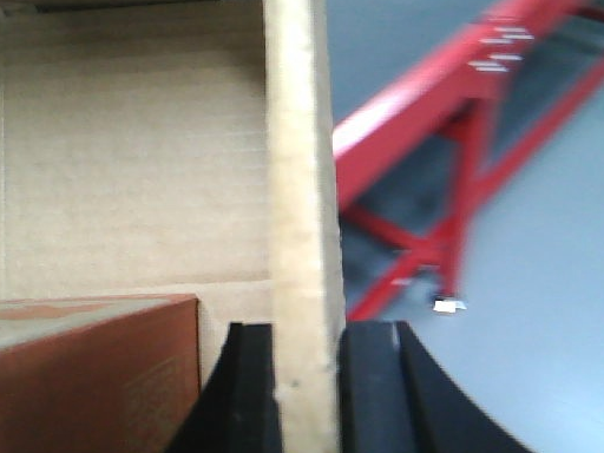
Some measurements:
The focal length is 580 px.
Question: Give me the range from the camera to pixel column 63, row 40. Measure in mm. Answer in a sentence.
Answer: The depth of pixel column 63, row 40 is 279 millimetres.

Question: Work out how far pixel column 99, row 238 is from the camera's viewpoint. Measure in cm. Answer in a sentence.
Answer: Pixel column 99, row 238 lies at roughly 27.4 centimetres from the camera.

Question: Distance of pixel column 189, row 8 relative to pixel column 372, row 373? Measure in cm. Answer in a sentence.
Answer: The actual distance between pixel column 372, row 373 and pixel column 189, row 8 is close to 22.5 centimetres.

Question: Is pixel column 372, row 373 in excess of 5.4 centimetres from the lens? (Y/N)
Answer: Y

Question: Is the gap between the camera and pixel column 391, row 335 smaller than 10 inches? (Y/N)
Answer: Y

